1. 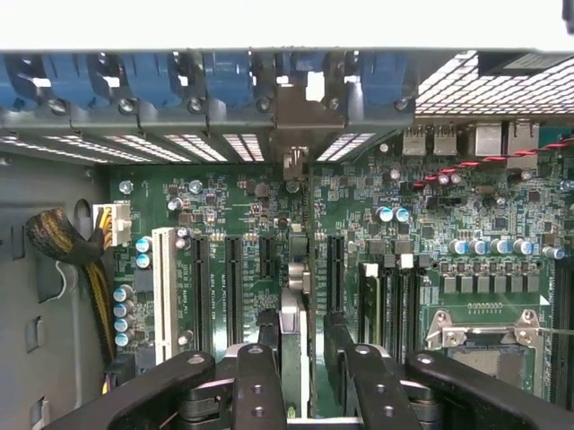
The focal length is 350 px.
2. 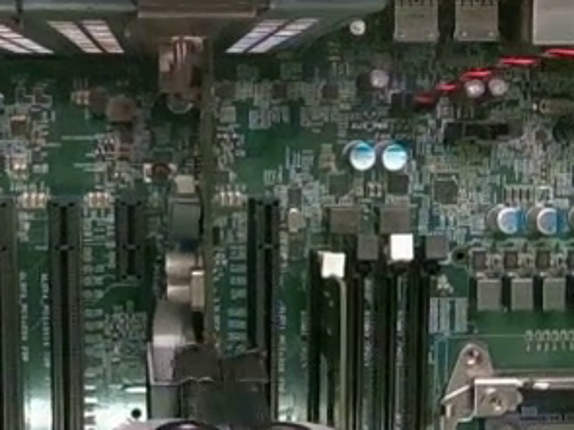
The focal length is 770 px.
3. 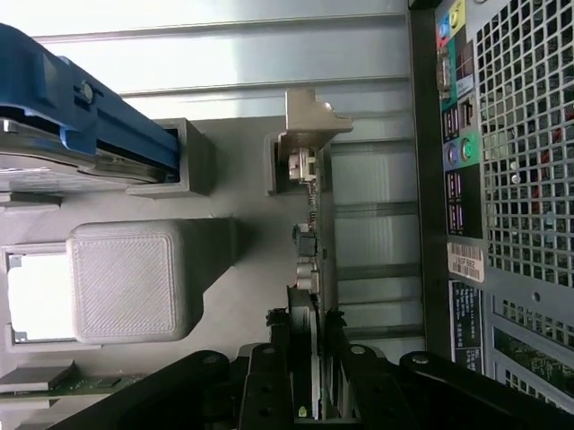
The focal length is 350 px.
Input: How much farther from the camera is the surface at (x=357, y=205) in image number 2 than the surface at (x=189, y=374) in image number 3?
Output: 6.1 inches
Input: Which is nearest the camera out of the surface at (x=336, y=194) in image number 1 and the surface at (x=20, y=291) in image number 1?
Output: The surface at (x=20, y=291) in image number 1
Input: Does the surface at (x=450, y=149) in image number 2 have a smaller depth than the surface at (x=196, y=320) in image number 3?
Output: No
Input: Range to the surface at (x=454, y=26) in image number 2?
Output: Around 9.0 inches
